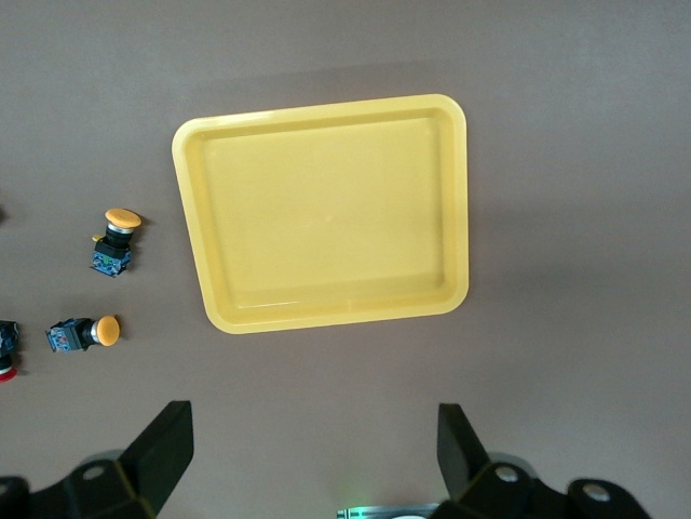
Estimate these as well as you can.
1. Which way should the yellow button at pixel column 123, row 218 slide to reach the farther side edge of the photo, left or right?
Right.
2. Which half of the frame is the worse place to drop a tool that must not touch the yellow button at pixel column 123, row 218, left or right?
Left.
